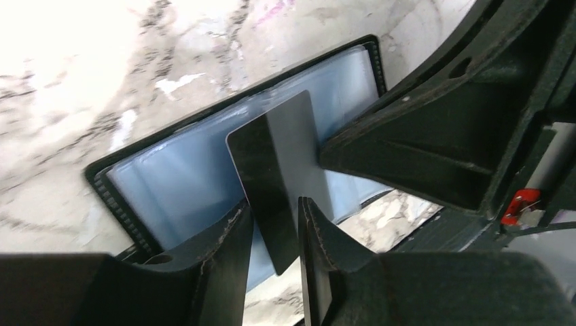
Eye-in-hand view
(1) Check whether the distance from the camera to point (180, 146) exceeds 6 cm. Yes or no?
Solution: yes
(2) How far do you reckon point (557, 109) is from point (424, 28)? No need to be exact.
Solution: Roughly 12 cm in a straight line.
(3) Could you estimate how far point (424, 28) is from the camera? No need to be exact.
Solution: About 19 cm from the camera.
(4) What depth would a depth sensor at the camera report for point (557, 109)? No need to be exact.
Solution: Around 10 cm.
